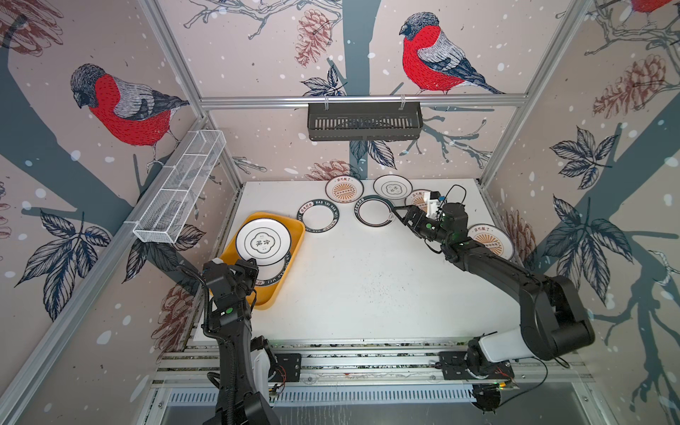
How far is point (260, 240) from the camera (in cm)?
87.5
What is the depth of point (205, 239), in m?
1.008
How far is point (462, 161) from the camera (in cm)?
118.6
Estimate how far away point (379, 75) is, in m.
0.909
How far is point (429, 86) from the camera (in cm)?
93.7
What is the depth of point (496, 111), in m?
0.992
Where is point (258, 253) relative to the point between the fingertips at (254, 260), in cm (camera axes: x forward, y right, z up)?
2.1, 0.8, 1.8
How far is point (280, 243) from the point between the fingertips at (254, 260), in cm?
10.2
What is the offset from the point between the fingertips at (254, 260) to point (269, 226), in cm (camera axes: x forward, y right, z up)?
8.4, 2.5, 10.3
